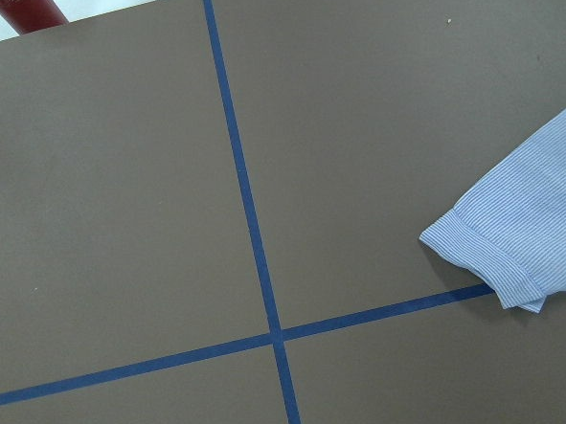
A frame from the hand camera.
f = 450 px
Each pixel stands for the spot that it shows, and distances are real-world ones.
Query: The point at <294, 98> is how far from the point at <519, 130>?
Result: 22.2 cm
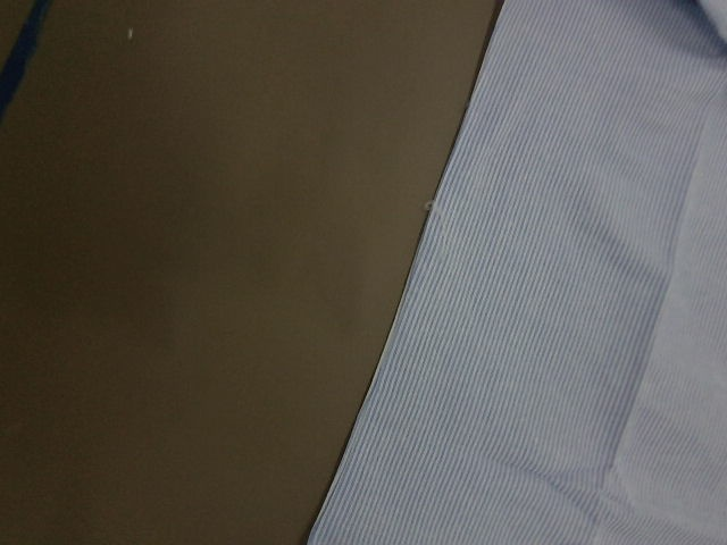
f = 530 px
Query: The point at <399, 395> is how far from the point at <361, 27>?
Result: 18.7 cm
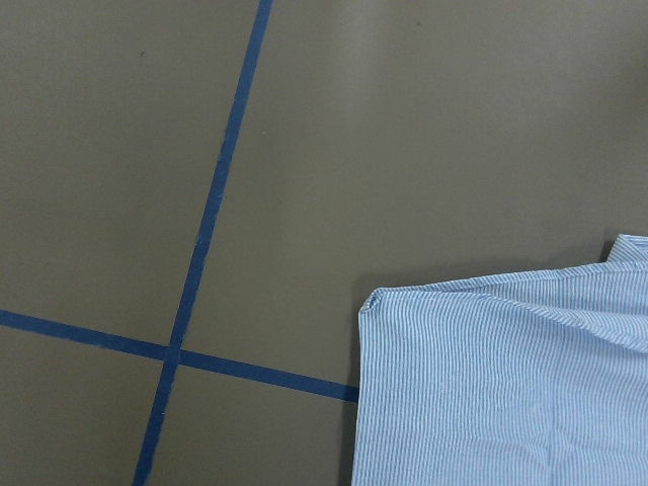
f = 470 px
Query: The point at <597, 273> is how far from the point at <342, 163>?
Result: 19.6 cm
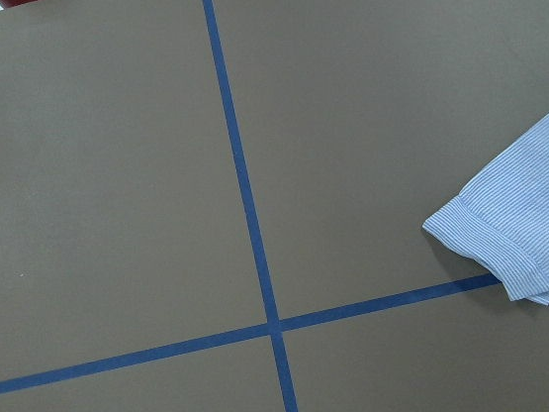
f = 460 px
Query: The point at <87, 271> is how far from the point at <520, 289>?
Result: 37.0 cm
